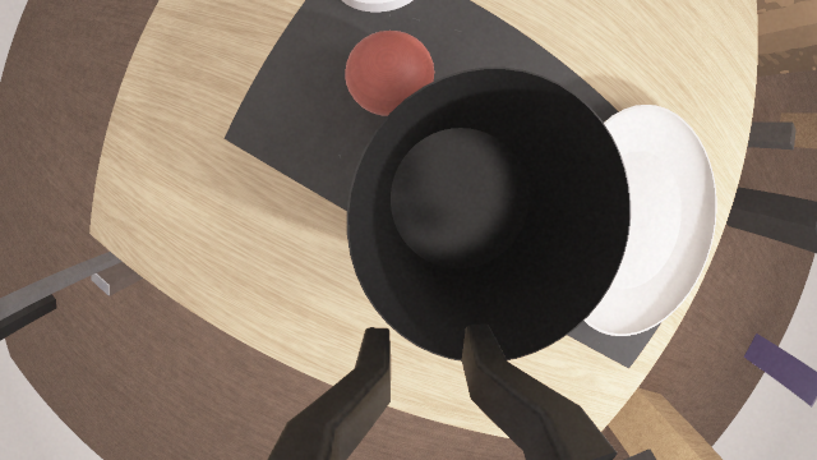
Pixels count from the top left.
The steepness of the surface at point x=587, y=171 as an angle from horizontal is 84°.
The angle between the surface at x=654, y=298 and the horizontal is 24°.
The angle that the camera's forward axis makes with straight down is 12°.
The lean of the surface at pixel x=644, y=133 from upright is 68°.
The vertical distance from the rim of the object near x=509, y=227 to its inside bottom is 12.1 centimetres.
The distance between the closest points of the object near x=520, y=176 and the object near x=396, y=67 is 1.5 centimetres.
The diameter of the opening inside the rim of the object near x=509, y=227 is 15.5 centimetres.
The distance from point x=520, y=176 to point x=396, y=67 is 14.4 centimetres.
